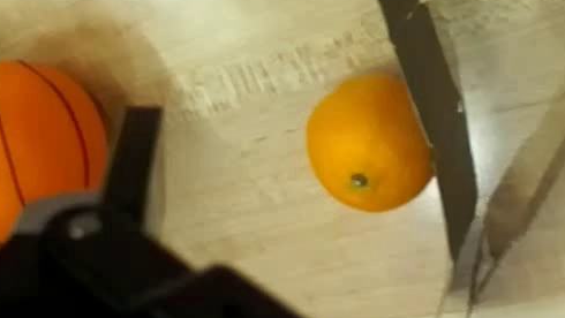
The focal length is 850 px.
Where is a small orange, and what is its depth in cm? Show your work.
Location: (366, 137)
Edge pixels: (342, 84), (390, 209)
Span in pixels = √((390 − 342)² + (209 − 84)²) = 134 px
Actual span ≈ 5.3 cm
Distance from the camera = focal length × actual span / span in pixels = 850 × 5.3 / 134 = 33.6 cm
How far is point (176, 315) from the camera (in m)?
0.09
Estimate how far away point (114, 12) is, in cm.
41.0
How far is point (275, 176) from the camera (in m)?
0.41
